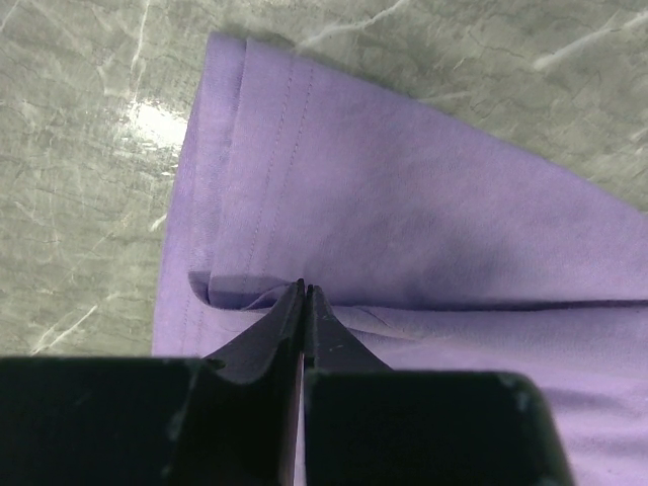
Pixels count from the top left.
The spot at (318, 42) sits 13 cm from the camera.
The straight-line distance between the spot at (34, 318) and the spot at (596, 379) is 26 cm.
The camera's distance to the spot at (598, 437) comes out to 21 cm.
